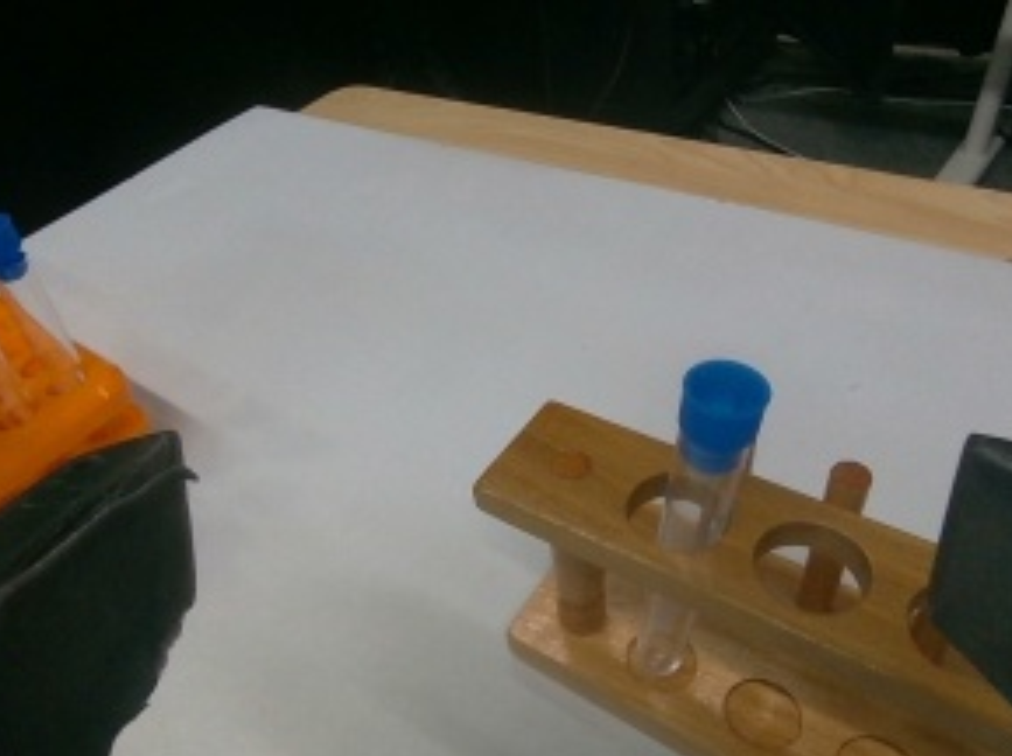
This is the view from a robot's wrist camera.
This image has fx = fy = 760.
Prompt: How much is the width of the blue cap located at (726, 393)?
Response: approximately 0.6in

